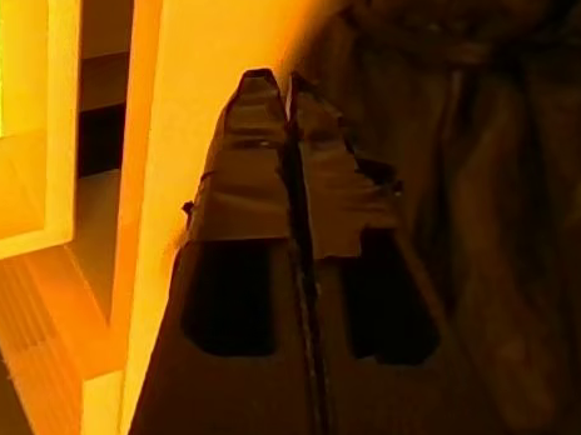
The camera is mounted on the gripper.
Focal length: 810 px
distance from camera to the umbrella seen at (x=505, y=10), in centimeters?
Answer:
approximately 20.7 centimeters
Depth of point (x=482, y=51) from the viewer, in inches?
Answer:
approximately 8.6 inches
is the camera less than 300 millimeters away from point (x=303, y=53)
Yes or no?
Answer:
yes
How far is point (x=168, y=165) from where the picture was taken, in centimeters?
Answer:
approximately 25.8 centimeters
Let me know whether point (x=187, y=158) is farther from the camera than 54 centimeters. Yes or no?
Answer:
no
